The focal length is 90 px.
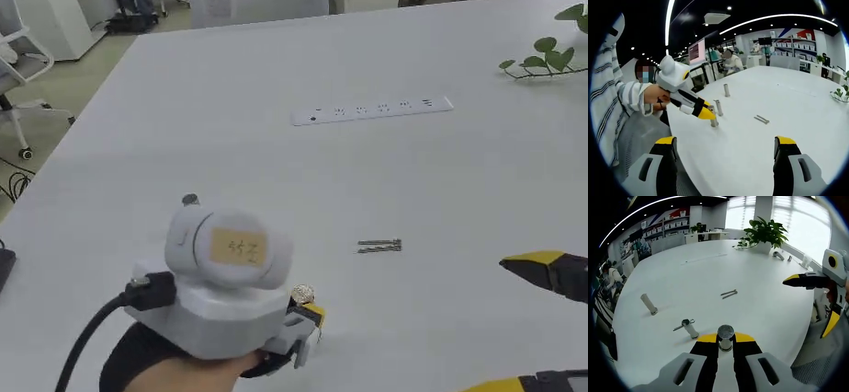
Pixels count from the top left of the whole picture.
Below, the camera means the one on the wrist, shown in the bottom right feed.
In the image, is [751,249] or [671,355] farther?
[751,249]

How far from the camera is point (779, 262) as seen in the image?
0.568m

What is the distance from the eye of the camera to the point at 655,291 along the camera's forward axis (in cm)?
24.3

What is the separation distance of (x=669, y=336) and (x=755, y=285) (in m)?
0.310

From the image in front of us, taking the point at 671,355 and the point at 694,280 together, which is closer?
the point at 671,355

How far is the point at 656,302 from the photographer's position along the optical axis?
21.0 cm

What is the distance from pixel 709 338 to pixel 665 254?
802 millimetres

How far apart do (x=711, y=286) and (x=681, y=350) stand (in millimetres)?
209

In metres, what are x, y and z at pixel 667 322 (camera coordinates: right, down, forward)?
(-0.140, 0.066, 0.174)

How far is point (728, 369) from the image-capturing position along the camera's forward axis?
11.7 cm

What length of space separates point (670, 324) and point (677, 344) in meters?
0.056

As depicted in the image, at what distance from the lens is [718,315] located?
0.203 metres

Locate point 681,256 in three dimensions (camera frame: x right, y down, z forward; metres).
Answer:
(-0.288, -0.268, 0.491)

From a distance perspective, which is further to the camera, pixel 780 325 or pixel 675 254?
pixel 675 254

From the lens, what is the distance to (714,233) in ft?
8.321

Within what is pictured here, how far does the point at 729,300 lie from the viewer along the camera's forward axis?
239mm

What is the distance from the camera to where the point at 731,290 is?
0.269 metres
